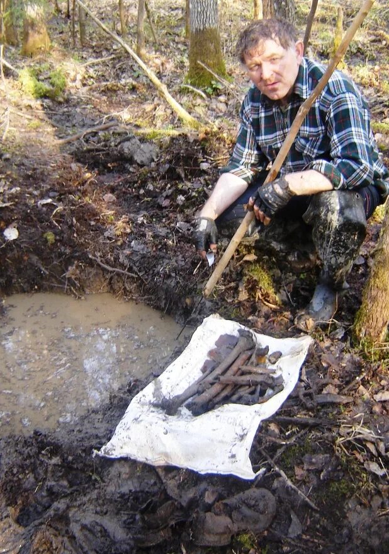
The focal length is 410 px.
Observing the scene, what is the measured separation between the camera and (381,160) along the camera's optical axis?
2.90 metres

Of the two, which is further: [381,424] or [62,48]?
[62,48]

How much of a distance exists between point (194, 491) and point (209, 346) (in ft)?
2.93

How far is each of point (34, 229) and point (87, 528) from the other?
109 inches

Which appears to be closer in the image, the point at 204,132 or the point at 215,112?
the point at 204,132

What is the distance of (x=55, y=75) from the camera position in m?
6.58

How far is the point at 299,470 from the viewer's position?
6.92 feet

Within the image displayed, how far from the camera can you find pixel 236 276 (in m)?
3.37

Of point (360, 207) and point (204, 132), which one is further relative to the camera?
point (204, 132)

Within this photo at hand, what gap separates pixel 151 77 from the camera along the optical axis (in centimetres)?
553

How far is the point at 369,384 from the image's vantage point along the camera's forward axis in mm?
2482

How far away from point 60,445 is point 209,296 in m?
1.48

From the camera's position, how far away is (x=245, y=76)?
269 inches

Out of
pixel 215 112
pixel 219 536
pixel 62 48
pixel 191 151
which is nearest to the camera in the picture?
pixel 219 536

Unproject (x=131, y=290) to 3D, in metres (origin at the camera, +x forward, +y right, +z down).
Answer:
(3.83, -0.59, 0.12)

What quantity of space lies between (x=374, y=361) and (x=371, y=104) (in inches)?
176

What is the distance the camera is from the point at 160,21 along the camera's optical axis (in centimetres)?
943

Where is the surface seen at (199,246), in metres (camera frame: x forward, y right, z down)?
(2.97, 0.04, -0.22)

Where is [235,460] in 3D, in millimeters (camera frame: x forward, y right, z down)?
(2013, 201, 895)

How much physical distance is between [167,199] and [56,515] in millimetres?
3104

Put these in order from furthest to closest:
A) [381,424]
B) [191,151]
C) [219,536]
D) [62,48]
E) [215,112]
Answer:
[62,48] → [215,112] → [191,151] → [381,424] → [219,536]

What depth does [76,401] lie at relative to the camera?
3.03m

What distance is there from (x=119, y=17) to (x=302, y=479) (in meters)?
9.87
